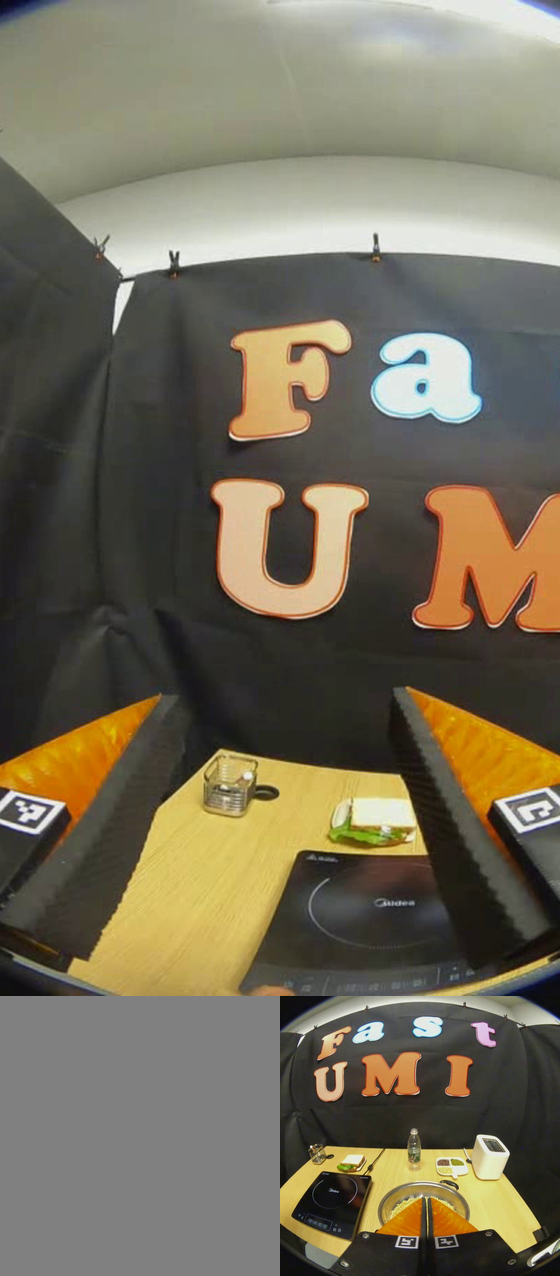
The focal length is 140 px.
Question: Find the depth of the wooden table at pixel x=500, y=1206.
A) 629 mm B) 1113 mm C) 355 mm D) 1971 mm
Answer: C

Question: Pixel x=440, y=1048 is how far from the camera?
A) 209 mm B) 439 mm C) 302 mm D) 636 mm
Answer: D

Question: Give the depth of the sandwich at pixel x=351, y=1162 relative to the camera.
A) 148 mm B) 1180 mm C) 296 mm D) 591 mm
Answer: D

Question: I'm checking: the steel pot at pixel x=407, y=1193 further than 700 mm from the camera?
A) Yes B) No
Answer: B

